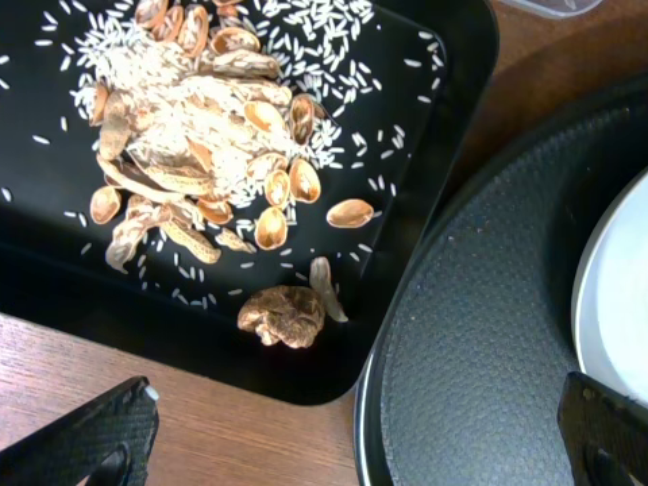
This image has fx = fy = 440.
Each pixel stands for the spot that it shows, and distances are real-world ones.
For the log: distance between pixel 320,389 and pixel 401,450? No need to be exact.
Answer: roughly 3 inches
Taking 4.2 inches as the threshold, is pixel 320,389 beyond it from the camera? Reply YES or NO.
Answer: YES
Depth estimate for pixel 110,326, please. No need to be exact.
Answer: roughly 8 inches
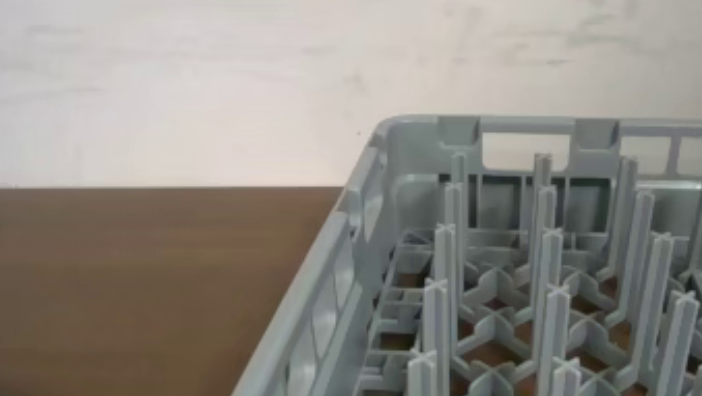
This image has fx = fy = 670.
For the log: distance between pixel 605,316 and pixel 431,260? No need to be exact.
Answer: roughly 5 inches
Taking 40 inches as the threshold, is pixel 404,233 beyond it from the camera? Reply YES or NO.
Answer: NO
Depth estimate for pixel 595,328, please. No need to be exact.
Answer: roughly 15 inches
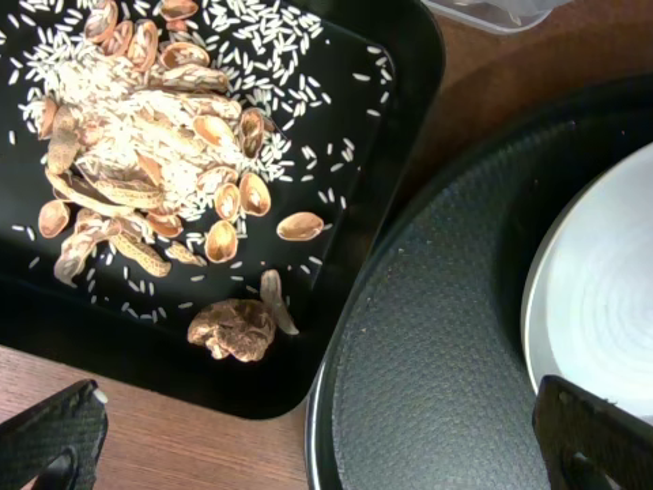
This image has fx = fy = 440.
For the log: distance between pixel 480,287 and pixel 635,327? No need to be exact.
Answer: roughly 4 inches
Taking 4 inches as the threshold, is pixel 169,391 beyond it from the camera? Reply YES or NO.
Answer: YES
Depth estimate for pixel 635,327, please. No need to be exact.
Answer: roughly 10 inches
